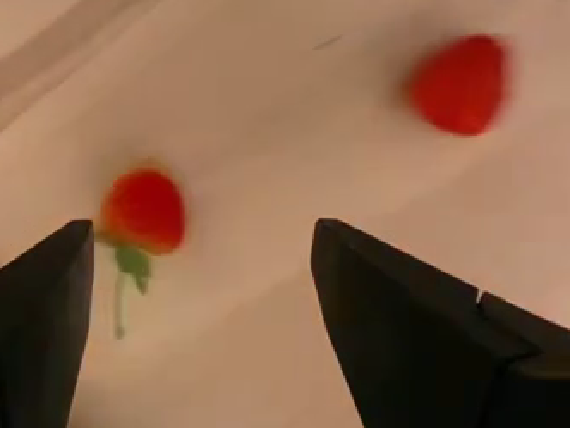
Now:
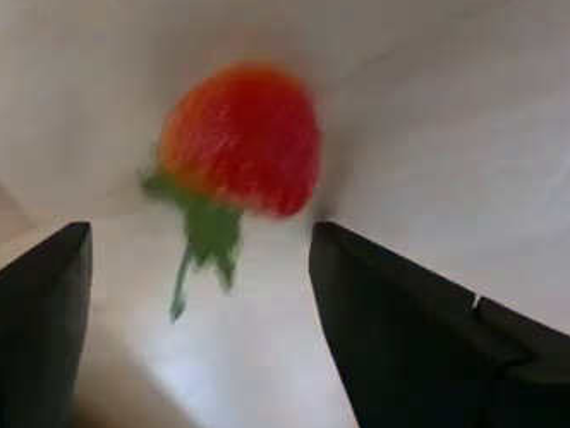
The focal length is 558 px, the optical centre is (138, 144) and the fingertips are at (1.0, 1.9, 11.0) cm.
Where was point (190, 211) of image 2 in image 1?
[118, 248]
